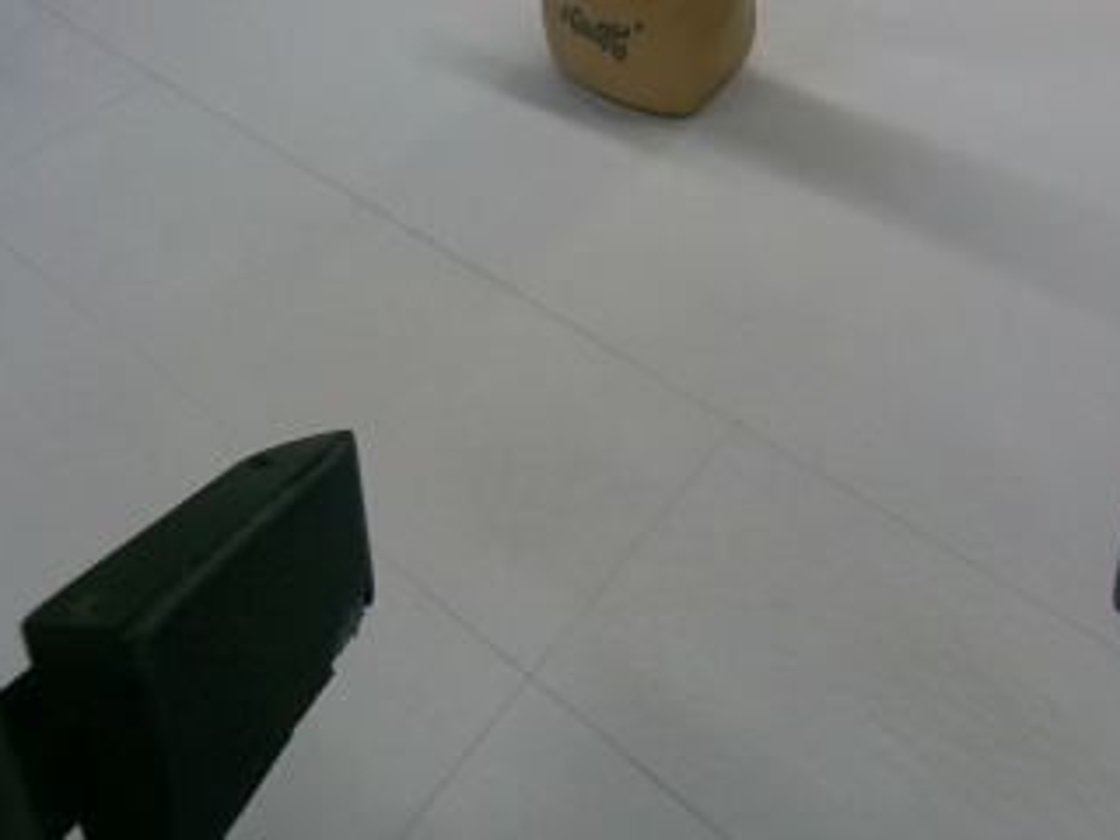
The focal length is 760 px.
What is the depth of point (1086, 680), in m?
0.188
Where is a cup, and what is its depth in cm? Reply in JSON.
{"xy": [649, 50], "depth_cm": 27.6}
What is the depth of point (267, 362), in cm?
24.8
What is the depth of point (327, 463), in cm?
8.2
